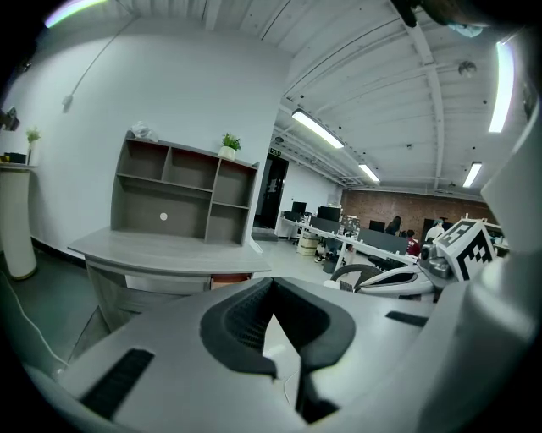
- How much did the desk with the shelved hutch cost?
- The price of the desk cannot be determined from the photo.
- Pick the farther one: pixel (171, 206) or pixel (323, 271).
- pixel (323, 271)
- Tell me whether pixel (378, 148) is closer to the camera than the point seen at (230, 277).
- no
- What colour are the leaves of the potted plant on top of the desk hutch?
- Green.
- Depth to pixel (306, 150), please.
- 3.16 m
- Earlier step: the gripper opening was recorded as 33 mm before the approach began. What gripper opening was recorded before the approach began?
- The recorded gripper opening was 33 mm.
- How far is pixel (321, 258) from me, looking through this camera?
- 2.83 m
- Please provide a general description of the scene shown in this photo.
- The photo shows an indoor office or workshop space seen through a wide-angle lens, with a dark gripper in the foreground. A grey desk with a shelved hutch stands against a pale wall on the left, with a potted plant on top. Further back on the right are desks with monitors, several people and a brick wall beneath a white ceiling with strip lights.
